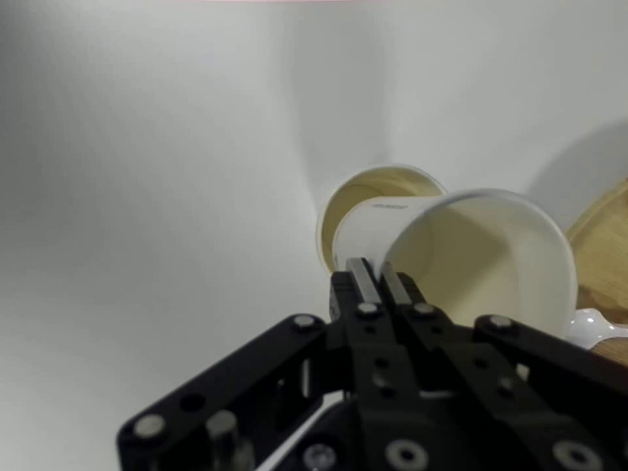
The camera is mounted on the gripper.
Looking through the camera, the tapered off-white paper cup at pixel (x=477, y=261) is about two hundred twenty-six millimetres away.
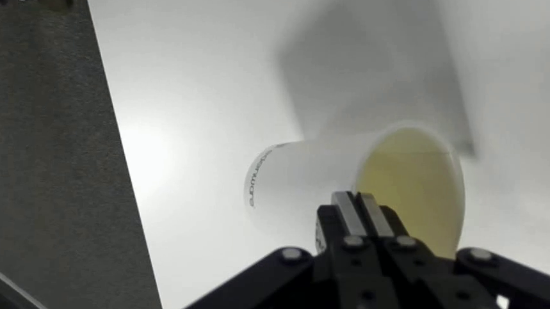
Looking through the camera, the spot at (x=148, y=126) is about three hundred fifty-four millimetres away.
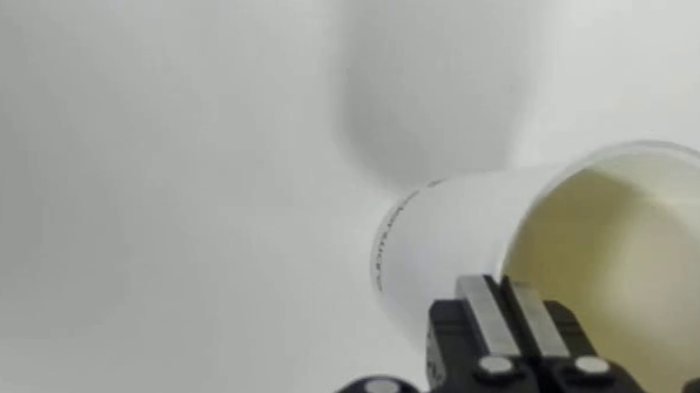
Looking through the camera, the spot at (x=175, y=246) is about two hundred ninety-three millimetres away.
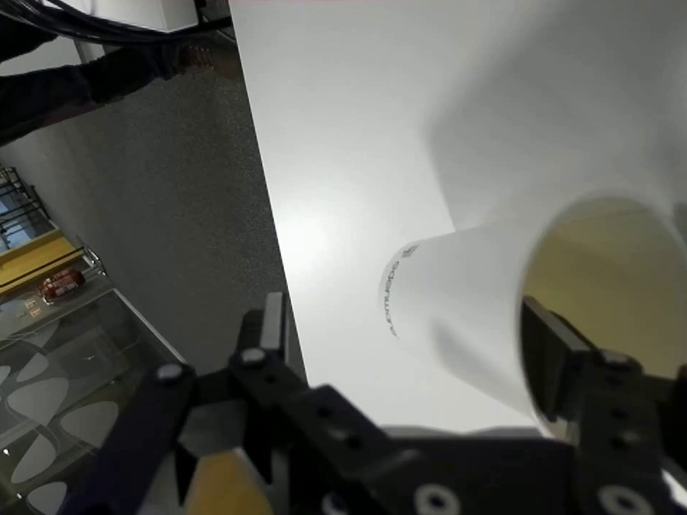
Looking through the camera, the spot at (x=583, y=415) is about one hundred two millimetres away.
